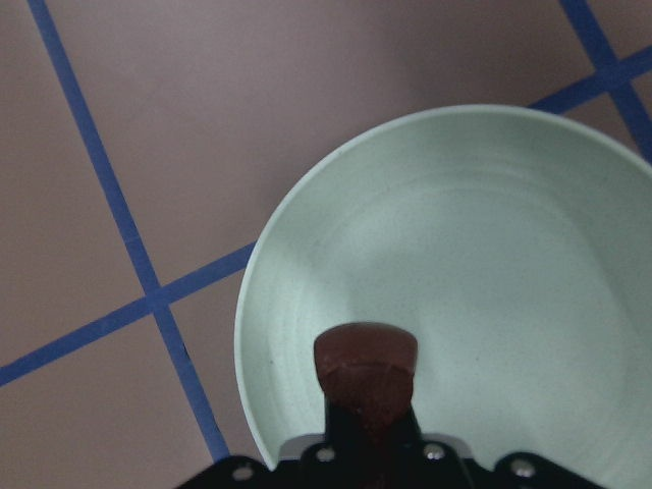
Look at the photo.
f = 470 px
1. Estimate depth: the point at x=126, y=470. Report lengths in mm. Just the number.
247
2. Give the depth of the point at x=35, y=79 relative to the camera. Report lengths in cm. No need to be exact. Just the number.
26
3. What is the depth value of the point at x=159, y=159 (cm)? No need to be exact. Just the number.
25
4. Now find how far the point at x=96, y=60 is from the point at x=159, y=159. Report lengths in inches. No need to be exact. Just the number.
3
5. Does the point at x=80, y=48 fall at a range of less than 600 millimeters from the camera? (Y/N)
Y
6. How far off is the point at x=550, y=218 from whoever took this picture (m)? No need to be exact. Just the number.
0.21
